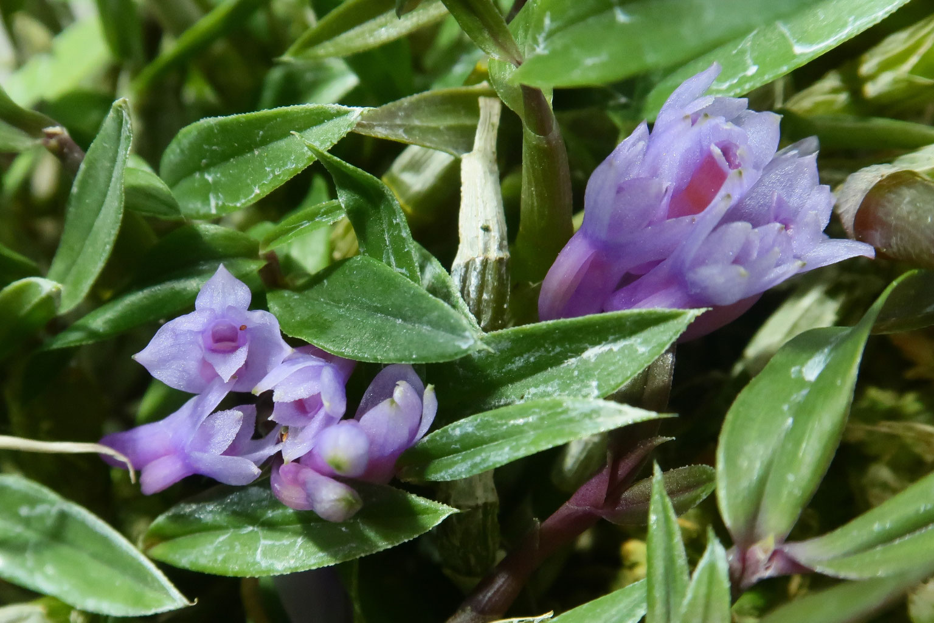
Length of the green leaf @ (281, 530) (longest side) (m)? About 0.019 meters.
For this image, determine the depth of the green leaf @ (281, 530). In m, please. The camera is 0.059 meters from the green leaf @ (281, 530).
